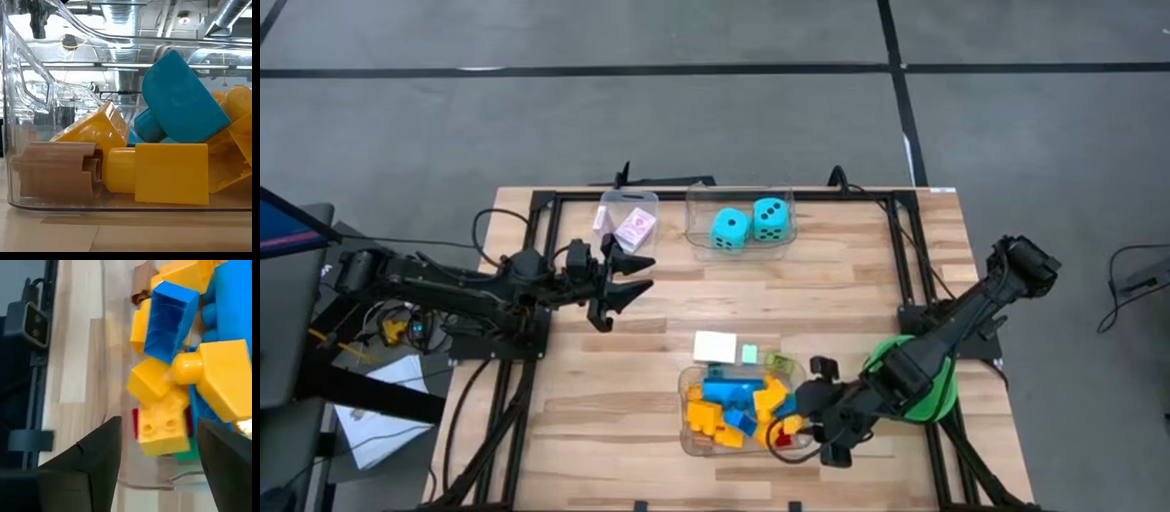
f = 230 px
Hey, is the hand aimed at the yellow brick at (x=162, y=424) to within about 1 in? Write 1 for yes and 0 for no. Answer: 0
Where along the depth axis is the yellow brick at (x=162, y=424), counting from the camera in inches? Number only. Answer: 8.0
